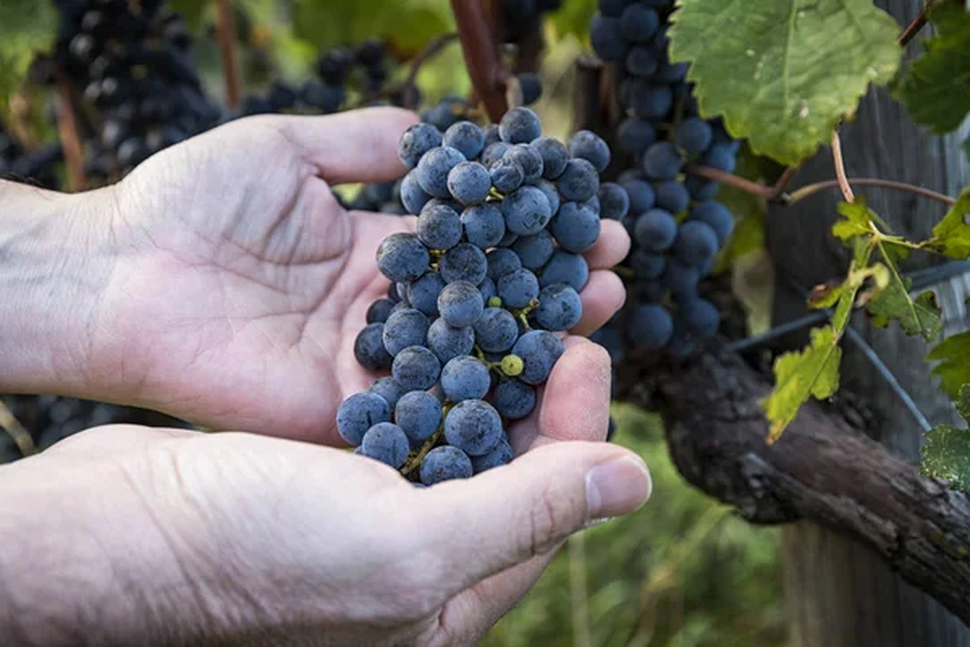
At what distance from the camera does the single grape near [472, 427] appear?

About 41.2 centimeters.

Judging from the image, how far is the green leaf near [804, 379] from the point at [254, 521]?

About 18.2 centimeters.

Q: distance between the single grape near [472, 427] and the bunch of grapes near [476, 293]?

About 4.4 centimeters.

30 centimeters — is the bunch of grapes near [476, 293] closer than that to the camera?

No.

